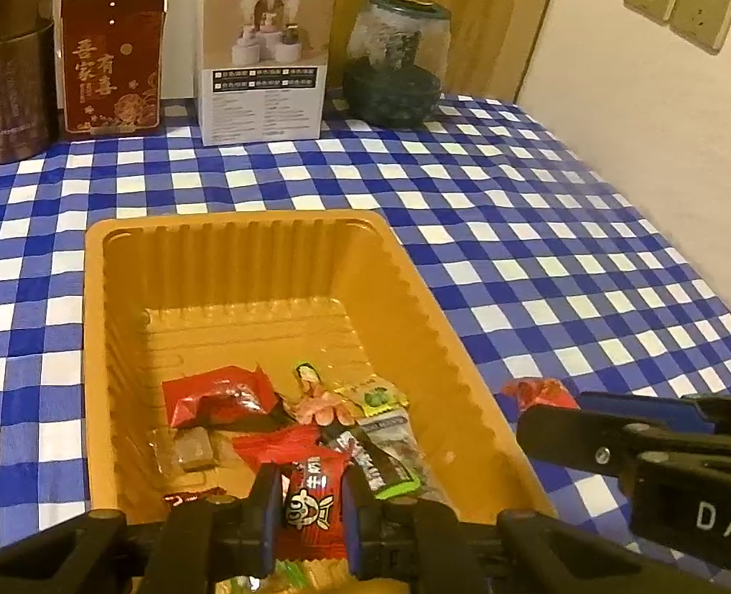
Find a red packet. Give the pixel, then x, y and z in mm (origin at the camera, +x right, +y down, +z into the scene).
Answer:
(311, 503), at (-14, 54, 133)

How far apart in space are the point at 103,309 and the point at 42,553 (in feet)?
0.756

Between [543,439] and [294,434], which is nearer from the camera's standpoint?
[543,439]

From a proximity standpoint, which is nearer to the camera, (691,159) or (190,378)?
(190,378)

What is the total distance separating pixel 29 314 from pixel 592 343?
0.460m

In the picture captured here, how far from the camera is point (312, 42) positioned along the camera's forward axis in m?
0.517

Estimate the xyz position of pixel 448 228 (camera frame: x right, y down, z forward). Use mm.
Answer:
(82, -69, 525)

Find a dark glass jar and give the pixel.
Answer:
(398,61)

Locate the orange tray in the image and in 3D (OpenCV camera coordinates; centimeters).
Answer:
[250,266], at (-8.4, -2.3, 38.4)

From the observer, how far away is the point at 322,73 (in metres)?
0.547

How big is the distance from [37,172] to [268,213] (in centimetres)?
28.7

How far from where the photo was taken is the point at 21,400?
0.286m

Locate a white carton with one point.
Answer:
(266, 54)

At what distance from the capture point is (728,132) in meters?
0.515

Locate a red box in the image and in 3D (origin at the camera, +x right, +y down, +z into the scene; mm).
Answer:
(111, 68), at (-258, -246, 480)

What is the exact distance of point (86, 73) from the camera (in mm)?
471

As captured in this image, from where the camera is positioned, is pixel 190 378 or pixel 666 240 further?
pixel 666 240

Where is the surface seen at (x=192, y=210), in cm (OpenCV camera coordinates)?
(-15.6, -8.1, 46.8)

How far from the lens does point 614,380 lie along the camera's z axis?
416 mm

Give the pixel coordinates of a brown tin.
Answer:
(2,68)

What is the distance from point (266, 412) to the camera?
0.962 ft

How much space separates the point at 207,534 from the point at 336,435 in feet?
0.692

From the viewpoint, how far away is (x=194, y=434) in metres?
0.289
